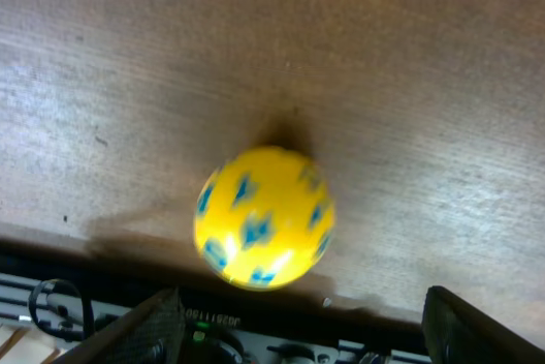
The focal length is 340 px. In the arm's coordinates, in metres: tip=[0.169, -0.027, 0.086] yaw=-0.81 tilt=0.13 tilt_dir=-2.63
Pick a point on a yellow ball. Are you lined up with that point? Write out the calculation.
Yellow ball: at (264, 217)
Spot straight below the gripper: (308, 197)
Gap right in the picture ≈ -0.017 m
Gap up in the picture ≈ -0.003 m
Picture right, in the arm's axes = (cos(yaw), sin(yaw)) = (cos(-0.81), sin(-0.81)) = (0.689, -0.724)
Picture up, in the arm's axes = (-sin(yaw), cos(yaw)) = (0.724, 0.689)
Move = gap right · picture right + gap up · picture up = -0.017 · (0.689, -0.724) + (-0.003) · (0.724, 0.689) = (-0.014, 0.010) m
New position = tip + move = (0.169, -0.027) + (-0.014, 0.010) = (0.155, -0.017) m
Length of the move = √((-0.014)² + 0.010²) = 0.017 m
Lined up (within 0.02 m)? 0.017 < 0.02, so yes
